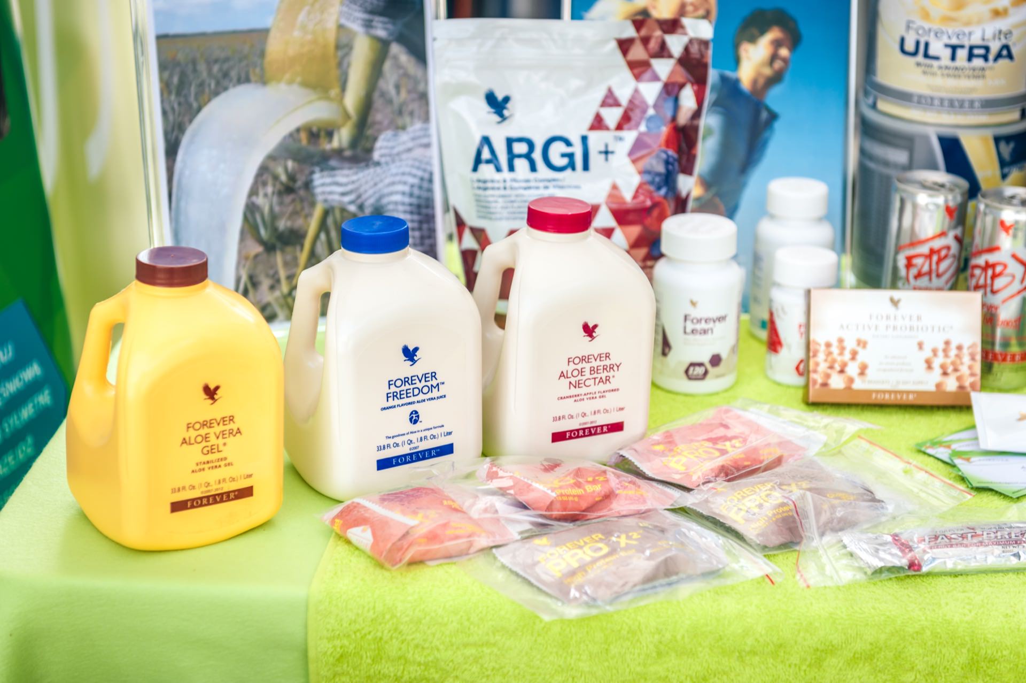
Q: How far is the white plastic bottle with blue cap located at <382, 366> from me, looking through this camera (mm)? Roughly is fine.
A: 1092 mm
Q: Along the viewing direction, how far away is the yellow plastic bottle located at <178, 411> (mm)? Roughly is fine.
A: 1033 mm
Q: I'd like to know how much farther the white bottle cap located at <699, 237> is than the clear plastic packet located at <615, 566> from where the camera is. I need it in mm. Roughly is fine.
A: 230 mm
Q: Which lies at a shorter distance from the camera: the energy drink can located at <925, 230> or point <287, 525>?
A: Point <287, 525>
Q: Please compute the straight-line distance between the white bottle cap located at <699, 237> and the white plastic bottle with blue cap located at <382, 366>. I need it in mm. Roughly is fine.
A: 303 mm
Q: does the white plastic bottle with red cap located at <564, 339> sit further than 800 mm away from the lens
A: Yes
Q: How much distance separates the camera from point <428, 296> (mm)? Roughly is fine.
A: 1095 mm
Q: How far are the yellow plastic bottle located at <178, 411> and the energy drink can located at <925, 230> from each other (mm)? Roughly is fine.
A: 629 mm
